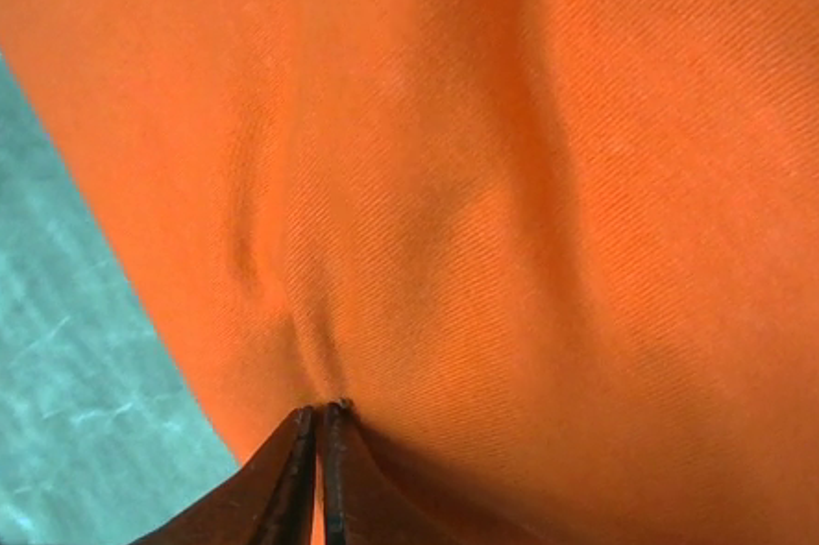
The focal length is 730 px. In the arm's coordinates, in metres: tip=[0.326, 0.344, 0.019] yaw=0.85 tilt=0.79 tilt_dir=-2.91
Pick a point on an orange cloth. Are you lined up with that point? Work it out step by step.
Orange cloth: pixel (546, 178)
Spot straight below the gripper: (319, 426)
Error right in the picture ≈ 0.043 m
Error up in the picture ≈ 0.057 m
Picture right, in the arm's axes = (cos(yaw), sin(yaw)) = (cos(0.85), sin(0.85)) = (0.660, 0.751)
Picture up, in the arm's axes = (-sin(yaw), cos(yaw)) = (-0.751, 0.660)
Move = error right × picture right + error up × picture up = 0.043 × (0.660, 0.751) + 0.057 × (-0.751, 0.660) = (-0.014, 0.070) m
Goal = tip + move = (0.326, 0.344) + (-0.014, 0.070) = (0.312, 0.414) m
Distance to move = √((-0.014)² + 0.070²) = 0.071 m
Lined up (within 0.02 m)? 0.071 ≥ 0.02, so no
